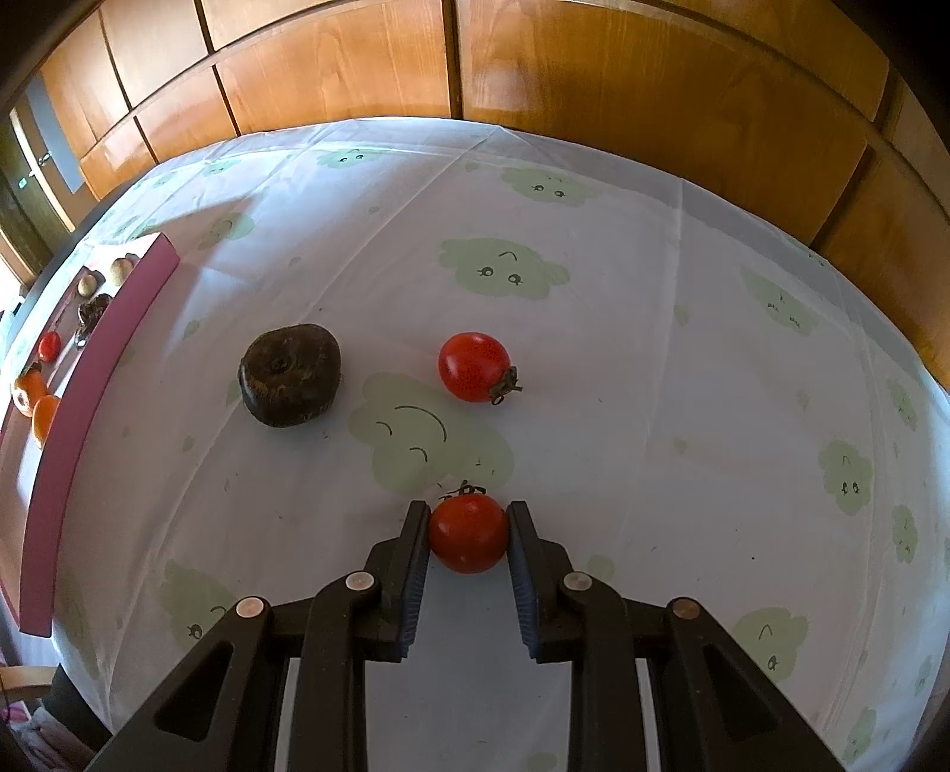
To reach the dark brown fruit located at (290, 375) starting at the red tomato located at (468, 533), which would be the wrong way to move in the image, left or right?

right

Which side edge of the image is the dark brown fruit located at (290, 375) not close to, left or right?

right

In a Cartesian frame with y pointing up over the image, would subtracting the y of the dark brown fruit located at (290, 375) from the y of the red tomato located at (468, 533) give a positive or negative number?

negative

